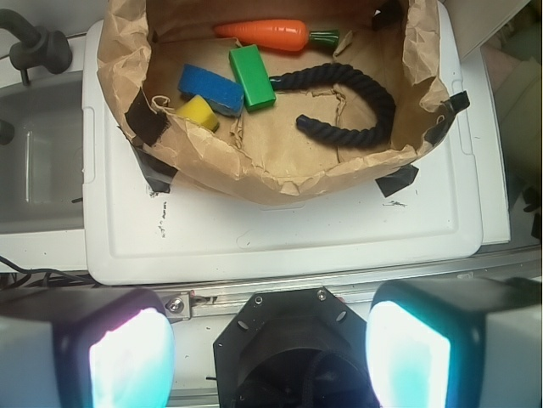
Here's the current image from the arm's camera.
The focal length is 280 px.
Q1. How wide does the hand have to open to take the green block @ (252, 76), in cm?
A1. ~3.0 centimeters

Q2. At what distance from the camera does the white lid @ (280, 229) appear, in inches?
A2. ~11.3 inches

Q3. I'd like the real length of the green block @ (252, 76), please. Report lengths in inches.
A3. ~2.6 inches

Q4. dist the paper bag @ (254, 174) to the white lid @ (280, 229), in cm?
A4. ~11.9 centimeters

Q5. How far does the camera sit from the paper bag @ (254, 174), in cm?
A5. ~17.8 centimeters

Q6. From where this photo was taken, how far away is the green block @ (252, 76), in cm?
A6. ~28.0 centimeters

